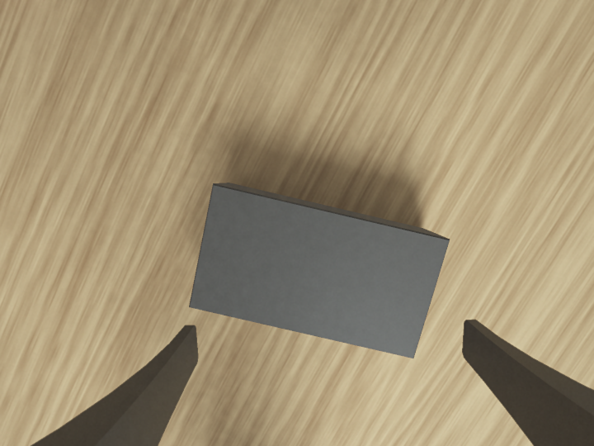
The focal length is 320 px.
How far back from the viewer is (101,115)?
0.210 metres

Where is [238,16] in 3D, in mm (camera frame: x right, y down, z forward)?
(-36, -127, 200)

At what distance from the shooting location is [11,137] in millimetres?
213

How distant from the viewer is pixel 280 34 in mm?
201

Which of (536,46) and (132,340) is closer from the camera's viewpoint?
(536,46)

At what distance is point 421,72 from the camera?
20.3 centimetres

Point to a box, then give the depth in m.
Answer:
(316, 269), 0.180 m

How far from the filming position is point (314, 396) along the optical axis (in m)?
0.234

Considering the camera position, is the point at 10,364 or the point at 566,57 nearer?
the point at 566,57

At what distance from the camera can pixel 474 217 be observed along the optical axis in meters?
0.214

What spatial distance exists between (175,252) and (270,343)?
0.092m

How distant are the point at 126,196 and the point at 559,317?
30.6 centimetres

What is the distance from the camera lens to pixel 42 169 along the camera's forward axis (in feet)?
0.706

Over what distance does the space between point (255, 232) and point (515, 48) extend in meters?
0.195

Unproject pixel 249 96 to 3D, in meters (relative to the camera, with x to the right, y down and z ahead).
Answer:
(-0.030, -0.081, 0.206)

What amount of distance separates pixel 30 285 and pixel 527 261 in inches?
13.46

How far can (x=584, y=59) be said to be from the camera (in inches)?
7.87
